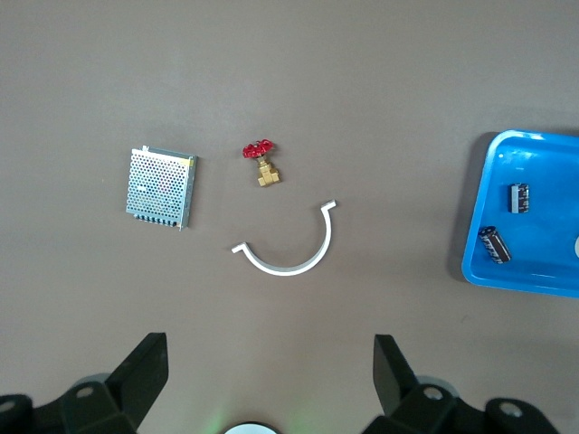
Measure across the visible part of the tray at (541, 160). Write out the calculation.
Real size ~ 26.3 cm
Edges: (519, 289), (538, 132)
Size in pixels = sqrt((538 - 519)**2 + (289 - 132)**2) = 158 px
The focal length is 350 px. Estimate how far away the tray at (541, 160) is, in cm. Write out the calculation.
Distance from the camera = focal length * real size / size in pixels = 350 * 26.3 / 158 = 58.3 cm
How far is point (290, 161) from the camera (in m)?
0.608
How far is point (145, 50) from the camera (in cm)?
58.5
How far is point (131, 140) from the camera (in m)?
0.614
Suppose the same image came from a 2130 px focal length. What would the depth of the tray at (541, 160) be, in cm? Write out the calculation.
Distance from the camera = focal length * real size / size in pixels = 2130 * 26.3 / 158 = 354.6 cm
